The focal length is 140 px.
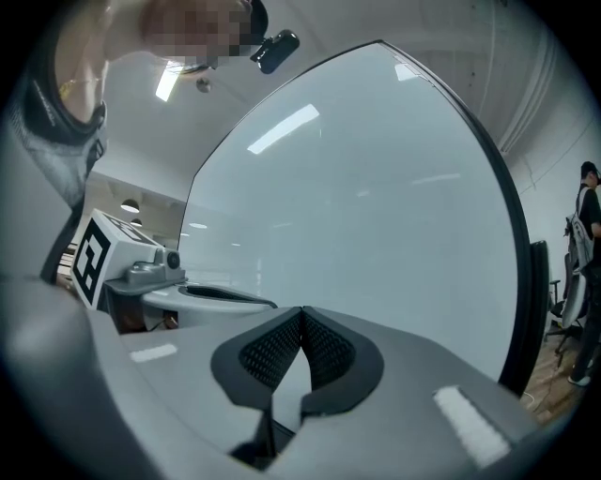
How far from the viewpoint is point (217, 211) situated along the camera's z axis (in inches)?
14.13

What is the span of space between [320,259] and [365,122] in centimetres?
19.4

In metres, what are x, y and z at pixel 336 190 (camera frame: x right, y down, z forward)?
(0.043, -0.061, 0.165)

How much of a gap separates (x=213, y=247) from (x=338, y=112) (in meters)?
0.401

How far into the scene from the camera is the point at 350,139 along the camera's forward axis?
0.526 feet

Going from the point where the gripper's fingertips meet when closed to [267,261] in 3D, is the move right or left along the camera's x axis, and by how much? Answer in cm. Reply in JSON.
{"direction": "left", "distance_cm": 4.7}

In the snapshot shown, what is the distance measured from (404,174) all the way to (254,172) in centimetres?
27.2

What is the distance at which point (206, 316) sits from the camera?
8.3cm

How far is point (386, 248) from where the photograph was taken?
0.123 meters

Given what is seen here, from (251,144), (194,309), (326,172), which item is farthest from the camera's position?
(251,144)

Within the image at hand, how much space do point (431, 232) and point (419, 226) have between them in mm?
13

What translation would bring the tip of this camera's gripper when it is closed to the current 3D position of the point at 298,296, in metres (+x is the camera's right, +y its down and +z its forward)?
(0.003, 0.019, 0.069)

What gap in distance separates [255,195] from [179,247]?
2.148 feet

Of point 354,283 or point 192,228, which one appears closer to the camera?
point 354,283

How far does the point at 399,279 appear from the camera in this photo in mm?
112

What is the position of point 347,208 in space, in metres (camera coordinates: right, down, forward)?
(0.052, -0.036, 0.153)

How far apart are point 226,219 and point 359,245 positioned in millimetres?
303

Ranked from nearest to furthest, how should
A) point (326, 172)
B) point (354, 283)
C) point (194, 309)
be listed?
point (194, 309) < point (354, 283) < point (326, 172)

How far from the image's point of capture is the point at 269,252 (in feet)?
0.715

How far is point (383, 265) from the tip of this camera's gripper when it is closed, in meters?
0.091

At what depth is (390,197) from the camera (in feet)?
0.413

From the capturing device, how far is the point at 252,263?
0.780ft

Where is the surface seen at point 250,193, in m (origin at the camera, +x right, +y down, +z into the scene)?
(-0.105, -0.097, 0.274)

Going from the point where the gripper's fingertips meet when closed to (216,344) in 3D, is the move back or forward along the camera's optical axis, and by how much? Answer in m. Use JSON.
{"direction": "back", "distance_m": 0.053}

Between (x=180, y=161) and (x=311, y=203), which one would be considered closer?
(x=311, y=203)

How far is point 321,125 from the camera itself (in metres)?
0.193

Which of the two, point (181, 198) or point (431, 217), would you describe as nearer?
point (431, 217)
